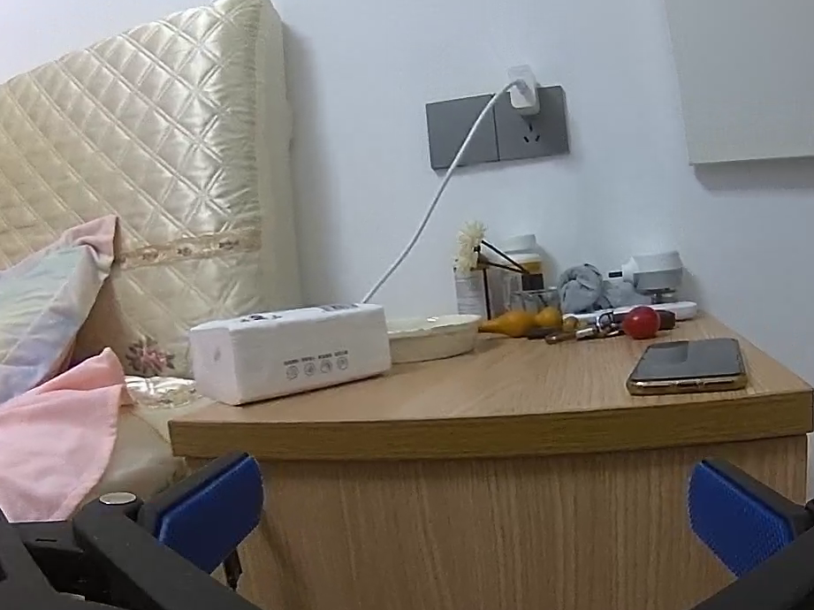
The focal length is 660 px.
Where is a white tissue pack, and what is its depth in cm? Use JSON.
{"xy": [292, 366], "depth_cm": 45.6}
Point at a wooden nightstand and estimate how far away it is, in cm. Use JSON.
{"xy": [508, 506], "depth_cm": 36.0}
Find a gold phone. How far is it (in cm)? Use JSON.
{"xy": [689, 366], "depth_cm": 38.2}
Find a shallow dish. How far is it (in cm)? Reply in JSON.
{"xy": [433, 335], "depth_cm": 57.4}
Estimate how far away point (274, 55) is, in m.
0.799
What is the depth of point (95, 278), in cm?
73.0
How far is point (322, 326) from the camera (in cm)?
47.7
